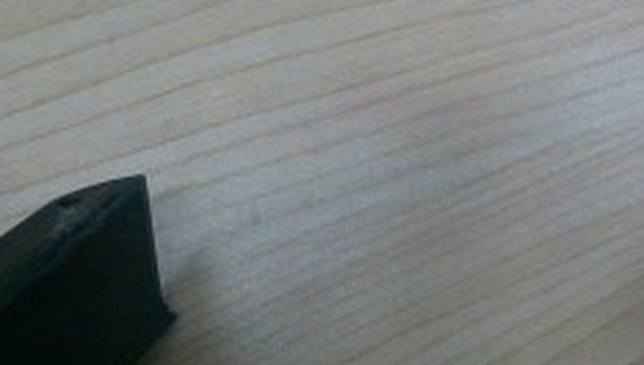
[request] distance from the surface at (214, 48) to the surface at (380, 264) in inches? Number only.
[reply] 2.1
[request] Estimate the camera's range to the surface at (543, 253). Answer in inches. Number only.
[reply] 3.8
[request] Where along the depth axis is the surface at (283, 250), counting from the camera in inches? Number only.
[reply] 4.0
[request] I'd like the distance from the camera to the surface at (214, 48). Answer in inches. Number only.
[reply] 4.7
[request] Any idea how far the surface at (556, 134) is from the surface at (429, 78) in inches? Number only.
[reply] 1.0
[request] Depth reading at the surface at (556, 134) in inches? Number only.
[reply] 4.1
